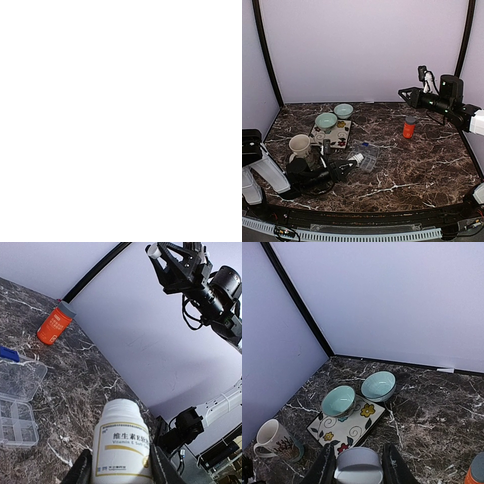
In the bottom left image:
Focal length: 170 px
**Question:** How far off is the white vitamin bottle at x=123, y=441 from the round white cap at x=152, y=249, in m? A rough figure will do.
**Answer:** 0.29 metres

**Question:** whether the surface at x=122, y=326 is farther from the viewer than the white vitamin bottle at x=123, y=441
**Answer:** yes

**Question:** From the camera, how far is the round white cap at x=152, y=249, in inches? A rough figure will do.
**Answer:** 10 inches

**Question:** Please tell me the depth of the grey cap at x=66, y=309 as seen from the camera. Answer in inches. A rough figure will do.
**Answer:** 15 inches

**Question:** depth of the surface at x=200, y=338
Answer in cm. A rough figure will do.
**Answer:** 66 centimetres

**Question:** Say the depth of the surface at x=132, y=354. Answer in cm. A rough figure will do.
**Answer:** 75 centimetres

